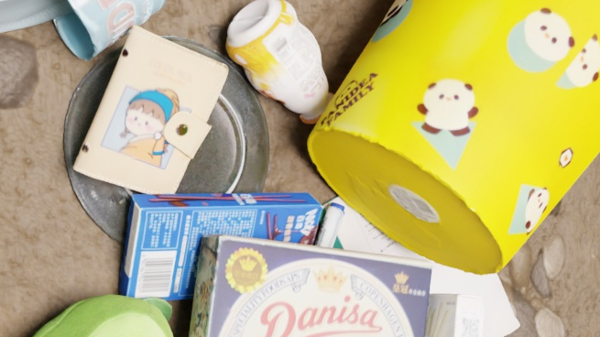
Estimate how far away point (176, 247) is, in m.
0.664
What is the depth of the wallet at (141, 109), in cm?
62.8
